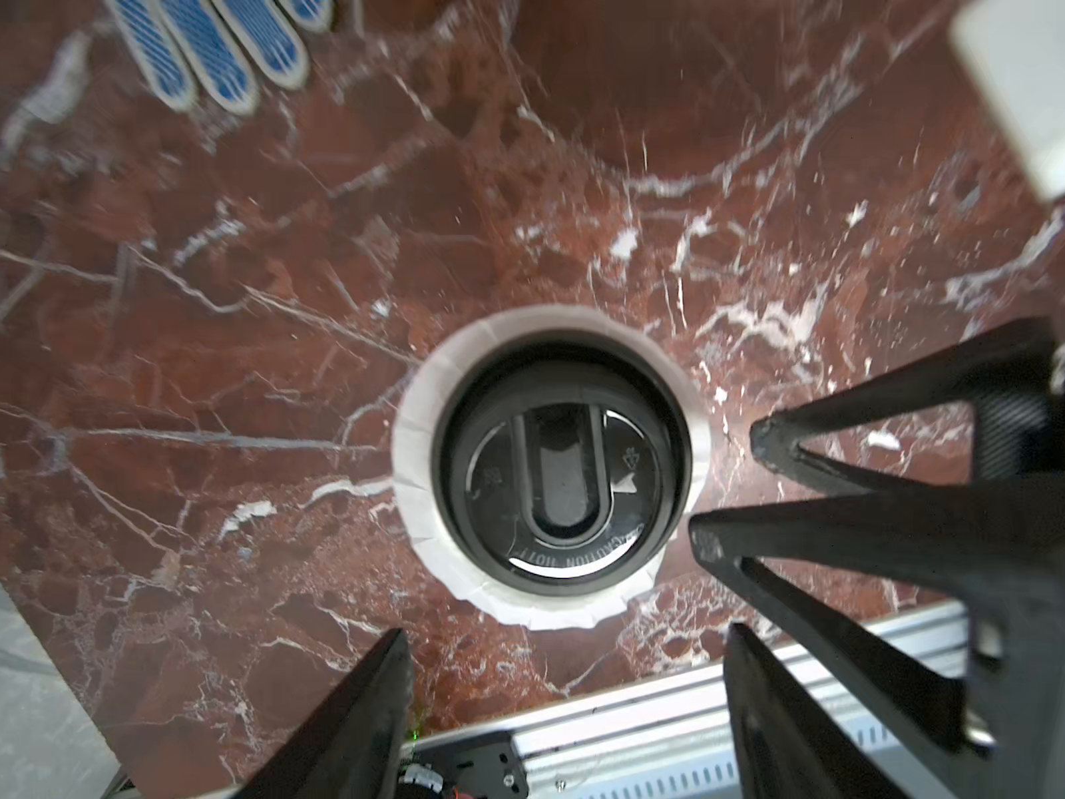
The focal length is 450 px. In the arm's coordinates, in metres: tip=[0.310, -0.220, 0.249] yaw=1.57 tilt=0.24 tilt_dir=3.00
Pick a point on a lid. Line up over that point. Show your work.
Lid: pixel (556, 477)
Where the gripper would land: (555, 530)
Offset right in the image ~ 0.001 m
Offset up in the image ~ 0.017 m
Image right, in the arm's axes = (cos(yaw), sin(yaw)) = (cos(1.57), sin(1.57)) = (0.001, 1.000)
Image up, in the arm's axes = (-sin(yaw), cos(yaw)) = (-1.000, 0.001)
Move = offset right * image right + offset up * image up = 0.001 * (0.001, 1.000) + 0.017 * (-1.000, 0.001) = (-0.017, 0.001) m
Goal = tip + move = (0.310, -0.220) + (-0.017, 0.001) = (0.293, -0.219) m
Length of the move = sqrt((-0.017)**2 + 0.001**2) = 0.017 m
Lined up to begin with (within 0.02 m)? 0.017 < 0.02, so yes
